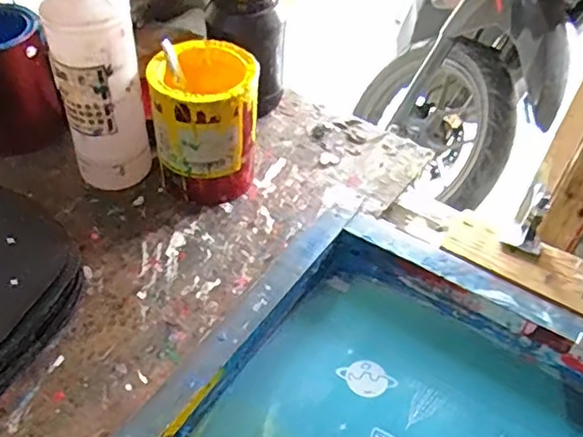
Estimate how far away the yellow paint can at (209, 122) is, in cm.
64.8
